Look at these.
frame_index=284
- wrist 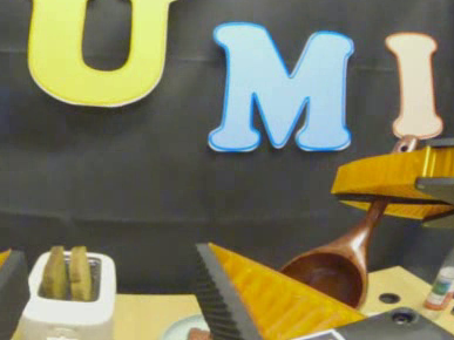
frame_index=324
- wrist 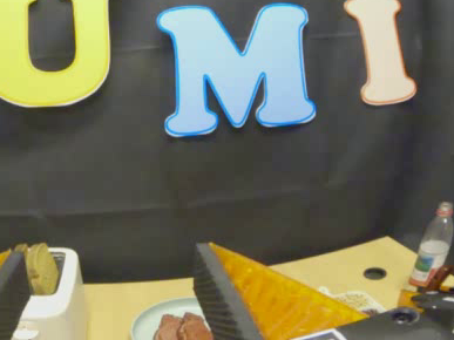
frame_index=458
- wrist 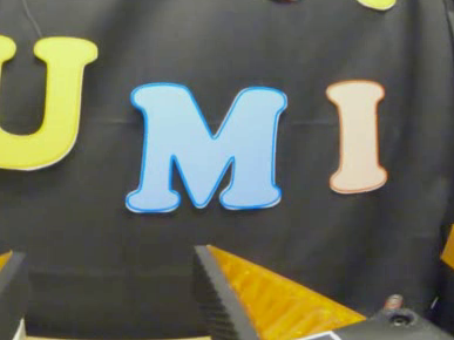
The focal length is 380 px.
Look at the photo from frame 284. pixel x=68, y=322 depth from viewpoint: 17.3 inches
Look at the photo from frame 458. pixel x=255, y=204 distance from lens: 35.0 inches
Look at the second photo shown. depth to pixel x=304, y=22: 32.2 inches
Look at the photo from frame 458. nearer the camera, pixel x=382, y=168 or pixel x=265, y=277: pixel x=265, y=277
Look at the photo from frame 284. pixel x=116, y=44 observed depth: 29.1 inches
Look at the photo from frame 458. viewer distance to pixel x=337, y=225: 35.4 inches
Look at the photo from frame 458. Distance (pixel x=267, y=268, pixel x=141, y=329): 13.9 inches
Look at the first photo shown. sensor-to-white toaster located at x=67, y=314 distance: 17.8 inches
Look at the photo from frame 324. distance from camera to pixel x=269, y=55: 32.4 inches
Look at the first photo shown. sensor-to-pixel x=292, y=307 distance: 4.5 inches
